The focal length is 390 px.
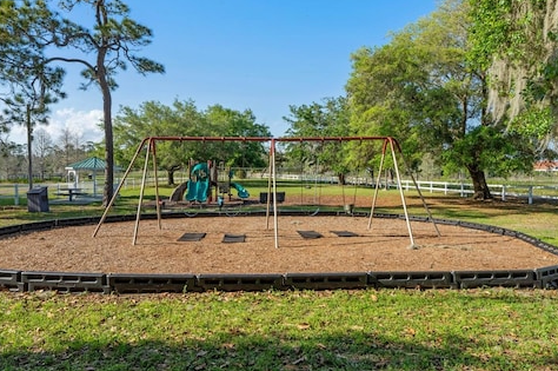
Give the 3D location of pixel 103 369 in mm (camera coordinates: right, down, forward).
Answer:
(-1288, 1342, 2856)

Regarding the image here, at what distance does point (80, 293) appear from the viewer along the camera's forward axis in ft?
15.1

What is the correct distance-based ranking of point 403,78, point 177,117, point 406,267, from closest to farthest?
1. point 406,267
2. point 403,78
3. point 177,117

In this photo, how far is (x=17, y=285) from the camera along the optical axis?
4721mm

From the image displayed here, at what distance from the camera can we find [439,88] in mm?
16172

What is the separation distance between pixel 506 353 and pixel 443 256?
132 inches

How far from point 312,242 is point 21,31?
37.3ft

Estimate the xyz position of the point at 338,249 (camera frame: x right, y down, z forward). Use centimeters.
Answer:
(105, 112, 696)

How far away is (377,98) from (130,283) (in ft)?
50.9

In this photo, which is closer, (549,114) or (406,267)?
(406,267)

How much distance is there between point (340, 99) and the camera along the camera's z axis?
4262cm

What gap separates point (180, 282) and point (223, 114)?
1714 inches

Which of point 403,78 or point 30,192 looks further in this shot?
point 403,78

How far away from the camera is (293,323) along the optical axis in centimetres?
375

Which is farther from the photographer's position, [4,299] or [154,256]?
[154,256]

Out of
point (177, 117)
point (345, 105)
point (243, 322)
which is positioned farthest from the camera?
point (345, 105)

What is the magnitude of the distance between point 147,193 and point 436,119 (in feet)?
55.3

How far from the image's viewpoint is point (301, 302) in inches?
172

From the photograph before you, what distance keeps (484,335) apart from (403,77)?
1474 centimetres

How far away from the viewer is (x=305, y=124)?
142 feet

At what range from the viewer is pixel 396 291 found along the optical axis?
4.75 metres

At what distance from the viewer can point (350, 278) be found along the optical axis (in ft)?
15.9

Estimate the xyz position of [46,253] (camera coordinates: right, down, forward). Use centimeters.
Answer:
(-377, 111, 630)
